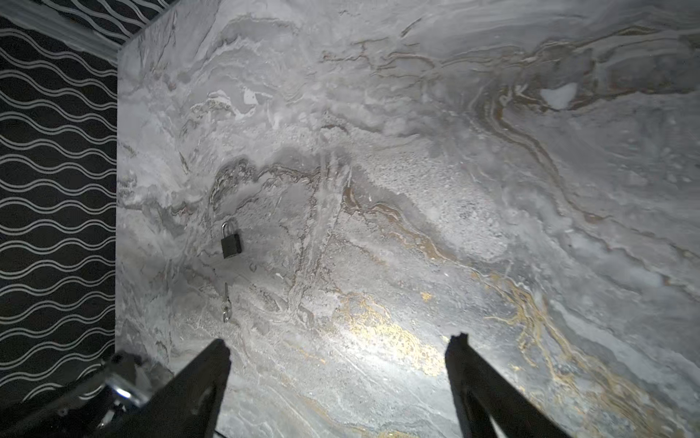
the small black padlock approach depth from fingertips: 241 mm
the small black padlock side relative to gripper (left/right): Left
